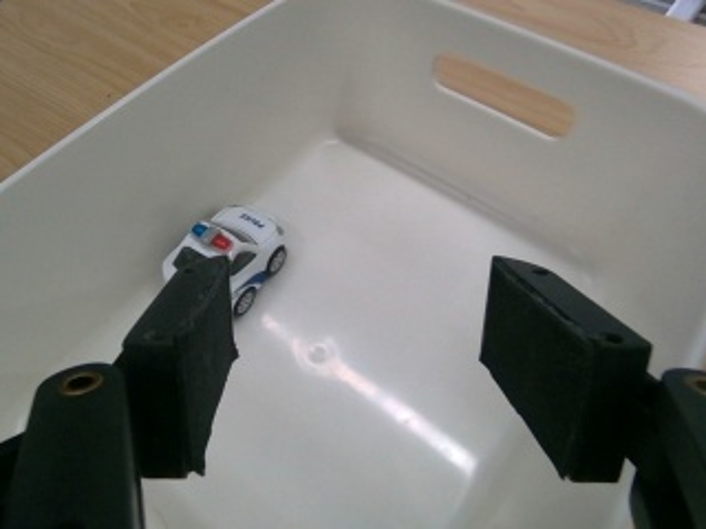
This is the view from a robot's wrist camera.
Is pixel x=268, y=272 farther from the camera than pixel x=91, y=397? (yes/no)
Yes.
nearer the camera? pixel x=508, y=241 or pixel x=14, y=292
Pixel x=14, y=292.
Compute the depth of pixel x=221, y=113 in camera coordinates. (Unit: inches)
8.7 in.
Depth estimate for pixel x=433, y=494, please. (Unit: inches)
7.7 in.
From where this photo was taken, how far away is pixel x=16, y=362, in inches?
7.6 in.
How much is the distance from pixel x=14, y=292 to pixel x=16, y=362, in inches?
1.4 in.
